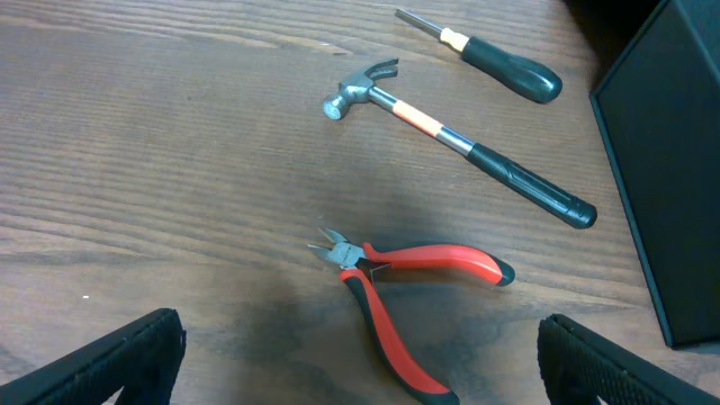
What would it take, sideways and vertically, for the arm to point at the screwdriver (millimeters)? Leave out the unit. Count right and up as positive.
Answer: (115, 39)
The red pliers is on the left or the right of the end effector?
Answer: right
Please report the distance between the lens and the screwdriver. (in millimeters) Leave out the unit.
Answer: 257
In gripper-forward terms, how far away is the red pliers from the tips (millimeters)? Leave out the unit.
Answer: 90
